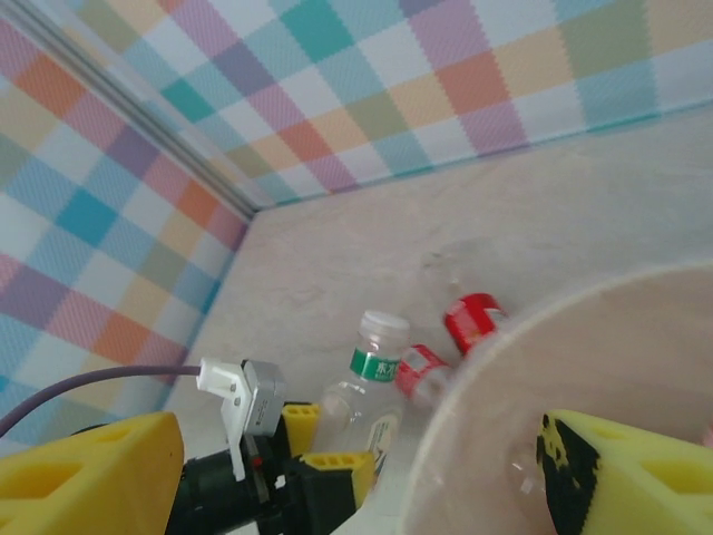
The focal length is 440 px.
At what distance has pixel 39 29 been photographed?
77.8cm

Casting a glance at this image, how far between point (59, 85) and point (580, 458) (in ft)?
3.318

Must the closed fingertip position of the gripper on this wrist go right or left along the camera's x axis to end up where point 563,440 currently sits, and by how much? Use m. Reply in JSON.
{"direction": "right", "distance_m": 0.039}

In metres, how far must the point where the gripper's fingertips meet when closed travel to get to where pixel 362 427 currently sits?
0.276

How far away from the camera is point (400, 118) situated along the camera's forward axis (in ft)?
2.454

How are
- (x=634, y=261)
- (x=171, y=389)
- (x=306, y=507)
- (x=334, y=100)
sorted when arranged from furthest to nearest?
(x=171, y=389)
(x=334, y=100)
(x=634, y=261)
(x=306, y=507)

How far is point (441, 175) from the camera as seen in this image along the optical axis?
770 millimetres

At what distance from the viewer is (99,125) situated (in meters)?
0.863

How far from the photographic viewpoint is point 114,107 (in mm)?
886

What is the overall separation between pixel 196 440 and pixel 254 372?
54.2cm

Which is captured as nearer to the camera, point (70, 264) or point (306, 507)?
point (306, 507)

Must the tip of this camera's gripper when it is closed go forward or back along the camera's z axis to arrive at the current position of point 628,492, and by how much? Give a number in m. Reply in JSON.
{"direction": "back", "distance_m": 0.029}

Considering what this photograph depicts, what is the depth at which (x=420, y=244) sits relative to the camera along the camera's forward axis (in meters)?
0.708

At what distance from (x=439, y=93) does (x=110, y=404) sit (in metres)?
0.822

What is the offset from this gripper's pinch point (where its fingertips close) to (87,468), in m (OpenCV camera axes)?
(-0.043, -0.004, -0.025)

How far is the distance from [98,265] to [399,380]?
25.42 inches

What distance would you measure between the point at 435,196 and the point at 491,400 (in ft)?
1.860

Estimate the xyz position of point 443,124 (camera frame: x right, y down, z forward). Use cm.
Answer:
(15.5, -24.2, 73.0)

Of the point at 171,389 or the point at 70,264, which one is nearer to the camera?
the point at 70,264

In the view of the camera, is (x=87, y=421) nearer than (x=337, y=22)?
No

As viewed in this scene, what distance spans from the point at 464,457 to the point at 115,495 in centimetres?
18.5

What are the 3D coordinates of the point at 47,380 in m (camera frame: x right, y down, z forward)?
(-0.533, 0.196, 0.760)

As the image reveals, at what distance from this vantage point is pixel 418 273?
67.8 cm

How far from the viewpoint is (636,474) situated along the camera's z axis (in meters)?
0.064

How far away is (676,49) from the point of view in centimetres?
53.1

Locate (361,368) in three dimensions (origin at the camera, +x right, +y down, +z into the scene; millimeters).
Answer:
(9, 82, 362)

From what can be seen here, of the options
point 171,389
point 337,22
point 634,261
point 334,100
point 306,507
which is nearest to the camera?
point 306,507
